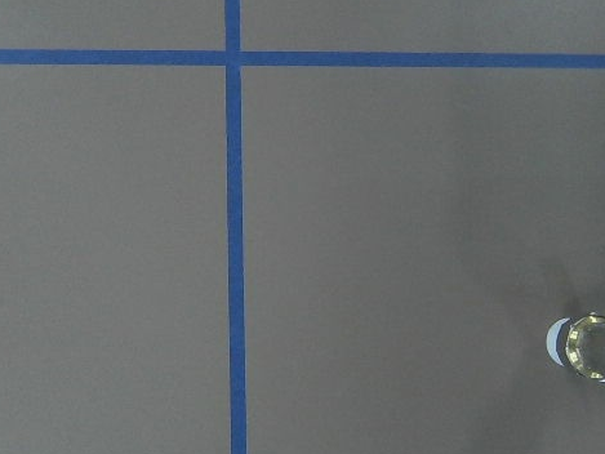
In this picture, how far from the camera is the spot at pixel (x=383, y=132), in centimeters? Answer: 41.6
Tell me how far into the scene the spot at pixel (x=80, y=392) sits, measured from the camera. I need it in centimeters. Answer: 38.1
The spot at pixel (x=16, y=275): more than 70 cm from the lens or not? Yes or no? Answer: no
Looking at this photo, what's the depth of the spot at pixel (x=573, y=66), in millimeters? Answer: 435
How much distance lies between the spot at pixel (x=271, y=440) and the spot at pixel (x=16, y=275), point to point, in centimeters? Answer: 20.0
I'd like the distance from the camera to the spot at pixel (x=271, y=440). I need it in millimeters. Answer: 393
